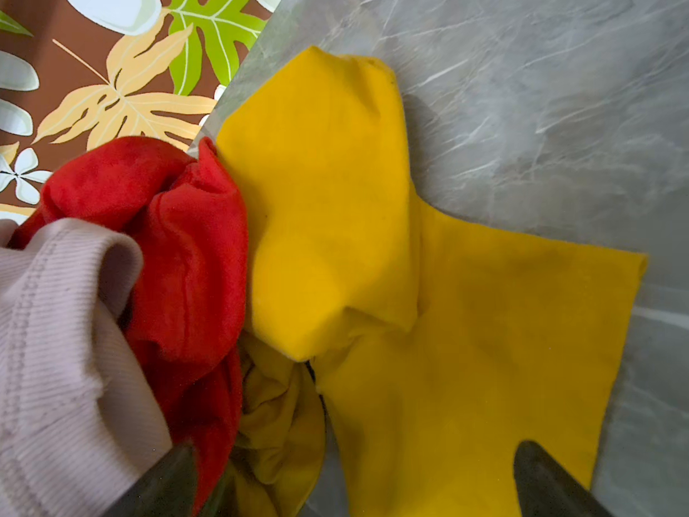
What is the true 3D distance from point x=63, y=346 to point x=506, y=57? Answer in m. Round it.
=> About 0.22 m.
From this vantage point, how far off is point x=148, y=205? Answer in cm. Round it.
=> The depth is 16 cm.
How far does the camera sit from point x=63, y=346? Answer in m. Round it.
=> That's 0.10 m.
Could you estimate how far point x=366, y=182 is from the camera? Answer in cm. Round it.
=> About 18 cm.
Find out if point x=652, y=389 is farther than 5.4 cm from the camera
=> yes
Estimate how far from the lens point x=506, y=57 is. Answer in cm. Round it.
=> 19 cm or so.
